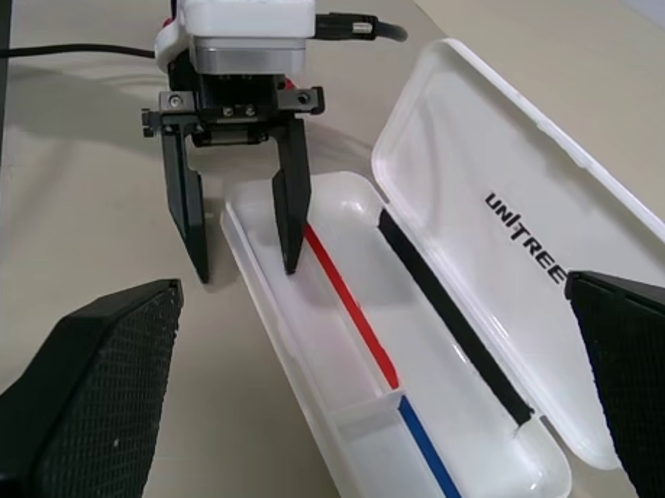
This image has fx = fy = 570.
**Give the pixel coordinates of a white pencil case. (Use "NOT_FOUND" if it's out of view.)**
(400, 407)

**Of pixel (257, 349) and pixel (423, 129), which is a longer way from the camera?**
pixel (423, 129)

**Taking pixel (654, 356) as the reference, how far behind it is pixel (209, 126) in depth? (Unit: mm) Just the number.**
205

